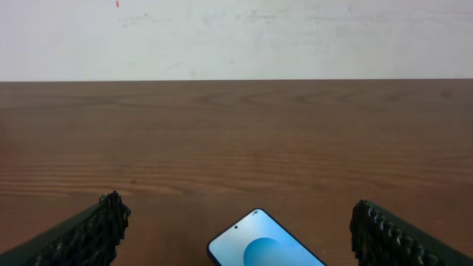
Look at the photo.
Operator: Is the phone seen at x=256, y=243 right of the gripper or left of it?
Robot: Right.
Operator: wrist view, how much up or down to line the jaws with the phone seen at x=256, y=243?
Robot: Down 144 millimeters.
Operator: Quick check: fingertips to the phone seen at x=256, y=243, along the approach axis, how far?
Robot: Approximately 104 millimeters.
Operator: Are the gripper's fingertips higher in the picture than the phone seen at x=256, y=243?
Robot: Yes.
